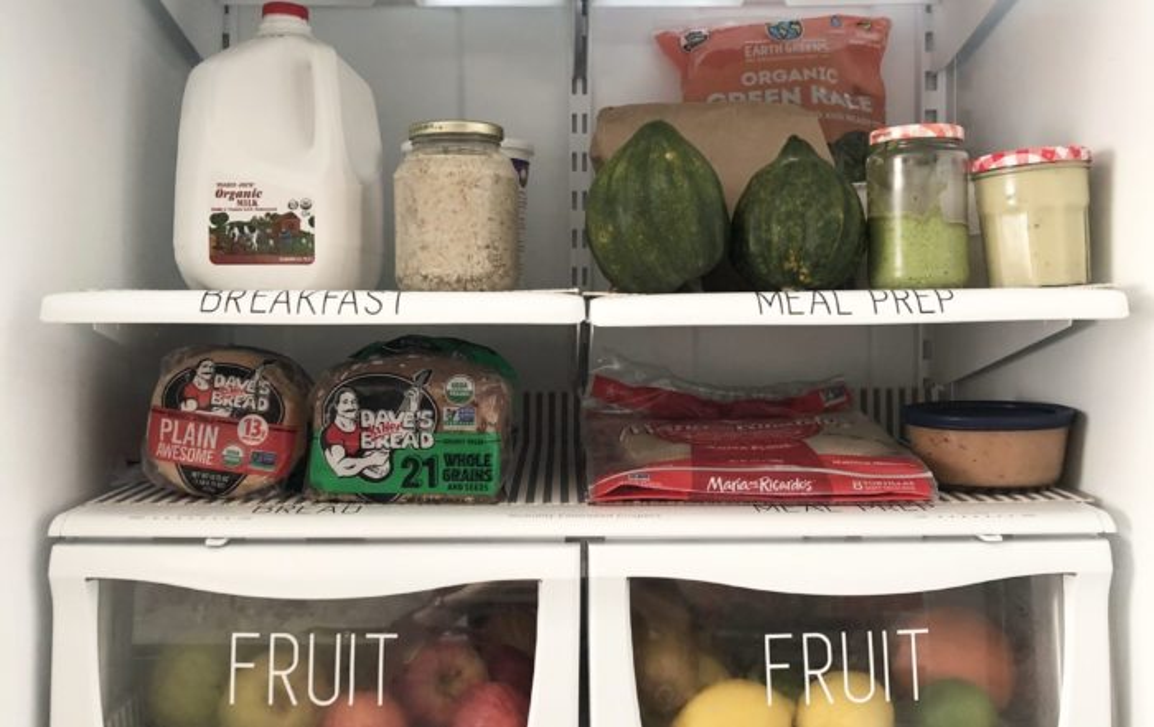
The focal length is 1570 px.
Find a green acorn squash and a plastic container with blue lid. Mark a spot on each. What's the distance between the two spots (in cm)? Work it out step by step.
Green acorn squash: at (656, 213), depth ≈ 131.4 cm
Plastic container with blue lid: at (989, 442), depth ≈ 136.5 cm
Difference in the image plane ≈ 35.1 cm
Depth difference = 136.5 − 131.4 = 5.1 cm
Straight-line distance = √(difference in the image plane² + depth difference²) = √(35.1² + 5.1²) = 35.5 cm
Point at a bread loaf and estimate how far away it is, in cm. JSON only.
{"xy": [412, 422], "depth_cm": 134.3}
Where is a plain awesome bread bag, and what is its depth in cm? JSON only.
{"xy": [226, 421], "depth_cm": 134.8}
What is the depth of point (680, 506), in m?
1.33
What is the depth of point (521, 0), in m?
1.61
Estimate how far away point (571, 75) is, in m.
1.65
